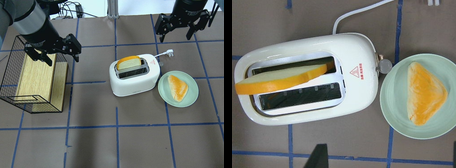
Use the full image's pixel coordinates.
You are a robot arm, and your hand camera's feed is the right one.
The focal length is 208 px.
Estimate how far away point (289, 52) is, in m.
0.31
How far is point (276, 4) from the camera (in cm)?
45.6
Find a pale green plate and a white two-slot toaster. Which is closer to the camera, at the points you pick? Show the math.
Pale green plate: pixel (453, 118), depth ≈ 48.6 cm
White two-slot toaster: pixel (305, 49), depth ≈ 31.4 cm
Compare the depths: 31.4 < 48.6
Closer to the camera: white two-slot toaster
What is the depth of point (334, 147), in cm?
51.4
